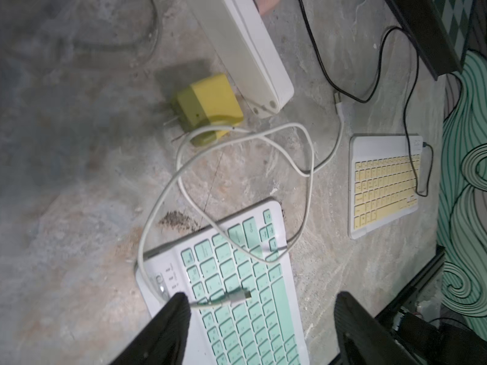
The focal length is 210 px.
Move the end effector until it points at the mint keyboard at (251, 333) — how far in each direction, sideways and vertical (inches)? Answer in a sentence.
Move the gripper 0.4 inches to the left and 6.1 inches down.
